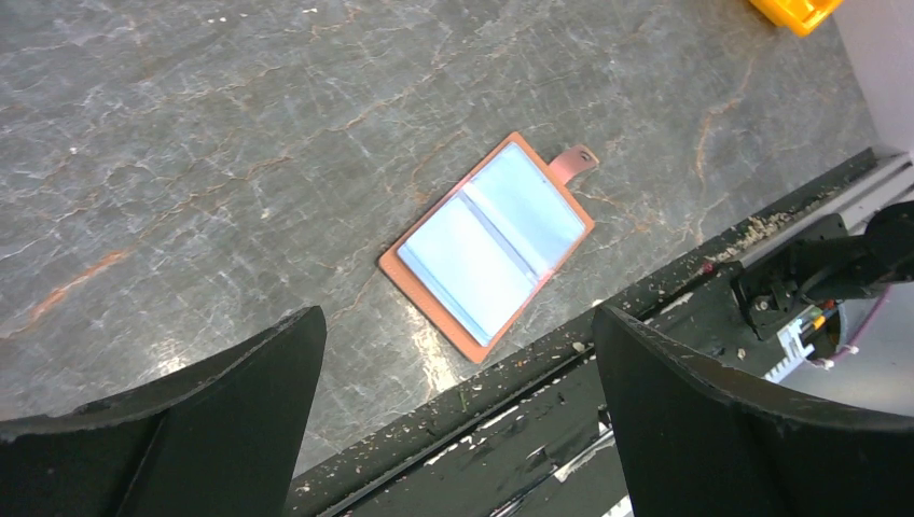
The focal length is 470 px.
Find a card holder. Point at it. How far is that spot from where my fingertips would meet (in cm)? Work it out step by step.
Where the fingertips would meet: at (458, 318), depth ~ 14.9 cm
Card holder: at (471, 263), depth ~ 34.1 cm
Ahead = object depth - fingertip depth = 34.1 - 14.9 = 19.2 cm
Right of the fingertips ~ 0.7 cm
Down from the fingertips ~ -1.6 cm
Total distance = sqrt(ahead**2 + right**2 + down**2) = sqrt(19.2**2 + 0.7**2 + (-1.6)**2) = 19.3 cm
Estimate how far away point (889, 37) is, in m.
0.575
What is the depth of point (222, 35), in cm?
30.1
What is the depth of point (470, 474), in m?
0.330
